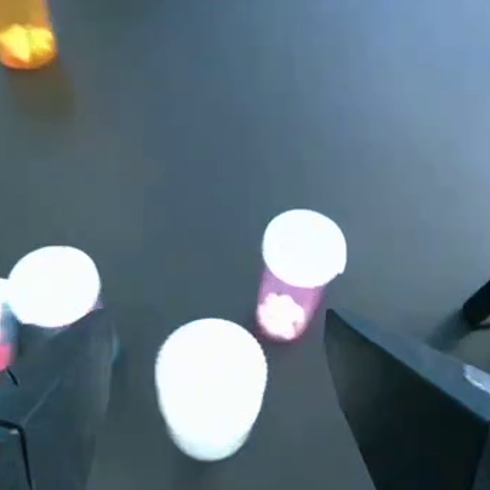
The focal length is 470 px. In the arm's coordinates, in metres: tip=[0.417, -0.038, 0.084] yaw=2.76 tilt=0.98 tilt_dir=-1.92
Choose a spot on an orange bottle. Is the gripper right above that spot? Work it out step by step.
Orange bottle: pixel (32, 47)
Where the gripper would land: (229, 368)
Gap right in the image ≈ -0.113 m
Gap up in the image ≈ 0.233 m
Image right, in the arm's axes = (cos(yaw), sin(yaw)) = (cos(2.76), sin(2.76)) = (-0.928, 0.372)
Image up, in the arm's axes = (-sin(yaw), cos(yaw)) = (-0.372, -0.928)
Move = gap right * image right + gap up * image up = -0.113 * (-0.928, 0.372) + 0.233 * (-0.372, -0.928) = (0.018, -0.258) m
New position = tip + move = (0.417, -0.038) + (0.018, -0.258) = (0.435, -0.296) m
Distance to move = sqrt(0.018^2 + (-0.258)^2) = 0.259 m
Lined up (within 0.02 m)? 0.259 >= 0.02, so no
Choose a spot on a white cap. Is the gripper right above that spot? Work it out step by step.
White cap: pixel (305, 245)
Where the gripper would land: (229, 368)
Gap right in the image ≈ 0.026 m
Gap up in the image ≈ 0.042 m
Image right, in the arm's axes = (cos(yaw), sin(yaw)) = (cos(2.76), sin(2.76)) = (-0.928, 0.372)
Image up, in the arm's axes = (-sin(yaw), cos(yaw)) = (-0.372, -0.928)
Move = gap right * image right + gap up * image up = 0.026 * (-0.928, 0.372) + 0.042 * (-0.372, -0.928) = (-0.040, -0.029) m
New position = tip + move = (0.417, -0.038) + (-0.040, -0.029) = (0.377, -0.067) m
Distance to move = sqrt((-0.040)^2 + (-0.029)^2) = 0.049 m
Lined up (within 0.02 m)? 0.049 >= 0.02, so no
